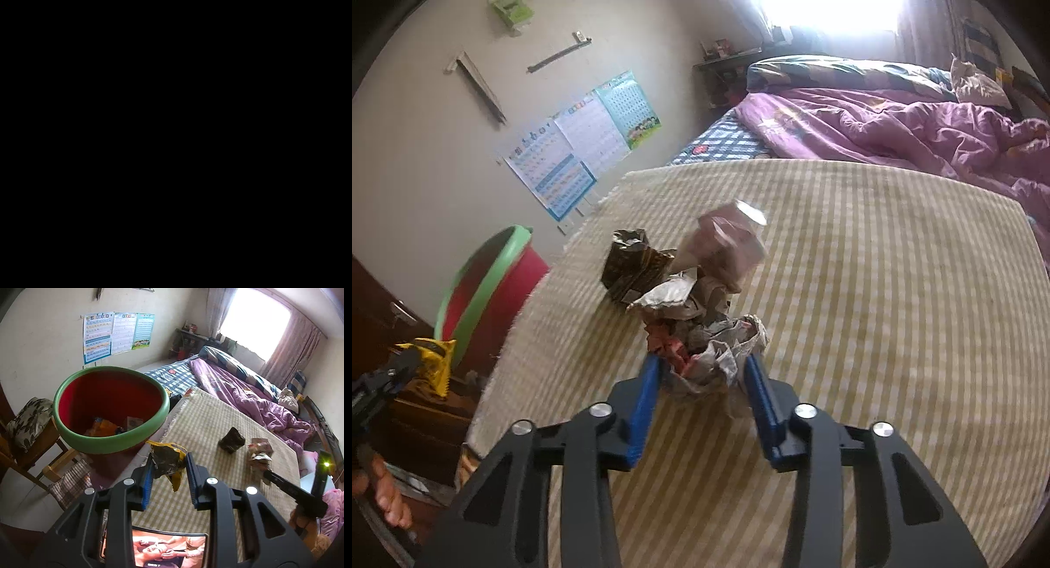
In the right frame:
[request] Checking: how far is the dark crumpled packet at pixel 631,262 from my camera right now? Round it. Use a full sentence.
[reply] Along the camera's viewing axis, the dark crumpled packet at pixel 631,262 is 20 cm out.
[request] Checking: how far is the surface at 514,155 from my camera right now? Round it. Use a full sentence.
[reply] Along the camera's viewing axis, the surface at 514,155 is 109 cm out.
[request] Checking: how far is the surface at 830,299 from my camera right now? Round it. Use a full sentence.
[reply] Along the camera's viewing axis, the surface at 830,299 is 16 cm out.
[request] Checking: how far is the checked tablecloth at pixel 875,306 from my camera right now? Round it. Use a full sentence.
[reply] Along the camera's viewing axis, the checked tablecloth at pixel 875,306 is 14 cm out.
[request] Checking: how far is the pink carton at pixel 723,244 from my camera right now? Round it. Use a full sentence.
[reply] Along the camera's viewing axis, the pink carton at pixel 723,244 is 12 cm out.
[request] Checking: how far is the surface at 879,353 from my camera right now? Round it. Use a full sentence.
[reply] Along the camera's viewing axis, the surface at 879,353 is 13 cm out.
